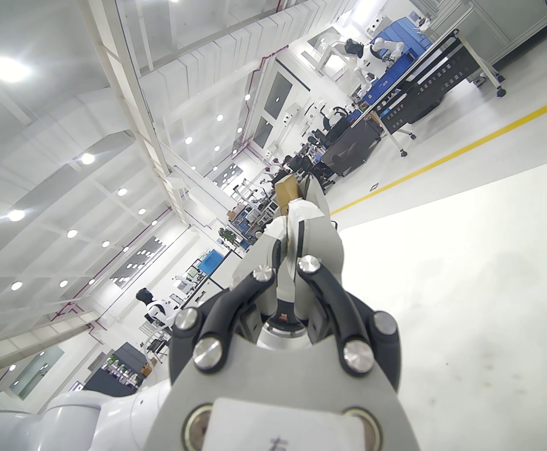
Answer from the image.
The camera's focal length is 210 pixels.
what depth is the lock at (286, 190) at 0.18 m.
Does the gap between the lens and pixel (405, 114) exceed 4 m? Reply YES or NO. NO.
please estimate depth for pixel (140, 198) 5.92 m.
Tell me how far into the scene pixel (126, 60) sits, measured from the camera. 2.38 m.
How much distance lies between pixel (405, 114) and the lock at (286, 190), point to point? 3.04 m.
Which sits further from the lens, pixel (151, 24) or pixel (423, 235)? Pixel (151, 24).
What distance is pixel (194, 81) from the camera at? 3.65 m.
